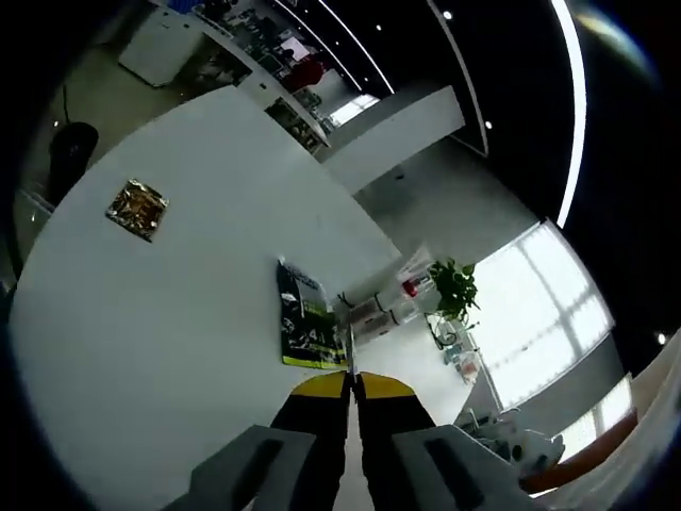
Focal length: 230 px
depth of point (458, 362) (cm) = 125.1
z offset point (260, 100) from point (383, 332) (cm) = 113.0
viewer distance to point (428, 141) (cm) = 255.4
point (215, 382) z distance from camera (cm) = 14.3
